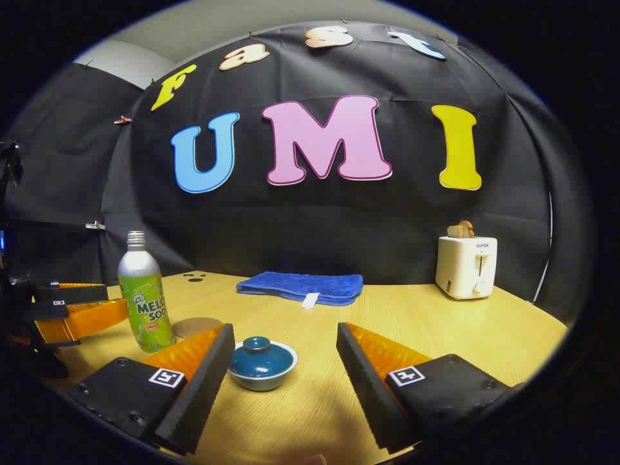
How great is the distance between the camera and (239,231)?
2.405 feet

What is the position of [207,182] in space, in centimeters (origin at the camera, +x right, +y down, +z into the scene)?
(-39.4, -22.7, 71.7)

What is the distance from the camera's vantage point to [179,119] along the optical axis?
2.351ft

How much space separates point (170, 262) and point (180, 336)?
0.809 m

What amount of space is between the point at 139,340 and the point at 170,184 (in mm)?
852

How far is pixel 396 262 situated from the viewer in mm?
604

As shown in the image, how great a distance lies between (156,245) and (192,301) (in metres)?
0.661

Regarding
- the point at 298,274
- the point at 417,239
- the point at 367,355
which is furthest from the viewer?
the point at 298,274

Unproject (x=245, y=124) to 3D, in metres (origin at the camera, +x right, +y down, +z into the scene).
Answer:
(-0.227, -0.459, 0.648)

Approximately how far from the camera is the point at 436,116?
454 mm

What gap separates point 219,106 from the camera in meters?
0.658

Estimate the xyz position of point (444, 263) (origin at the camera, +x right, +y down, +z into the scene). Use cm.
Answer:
(38.3, 9.3, 49.2)

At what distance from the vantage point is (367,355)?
96mm

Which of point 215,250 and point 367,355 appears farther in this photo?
point 215,250

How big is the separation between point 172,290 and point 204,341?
2.047ft

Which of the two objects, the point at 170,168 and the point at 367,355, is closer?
the point at 367,355

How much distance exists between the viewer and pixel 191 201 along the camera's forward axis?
30.11 inches

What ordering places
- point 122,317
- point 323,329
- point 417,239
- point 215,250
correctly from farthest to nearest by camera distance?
point 215,250
point 417,239
point 323,329
point 122,317

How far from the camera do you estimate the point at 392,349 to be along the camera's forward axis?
0.100m

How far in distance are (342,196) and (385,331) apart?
438 mm

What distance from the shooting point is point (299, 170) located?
0.627 metres

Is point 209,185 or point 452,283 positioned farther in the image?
point 209,185

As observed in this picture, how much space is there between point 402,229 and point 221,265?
0.703 metres
